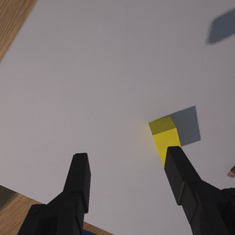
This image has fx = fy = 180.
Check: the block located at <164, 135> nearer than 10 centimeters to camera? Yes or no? no
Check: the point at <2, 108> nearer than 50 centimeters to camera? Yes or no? yes
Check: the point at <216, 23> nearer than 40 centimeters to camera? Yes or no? yes
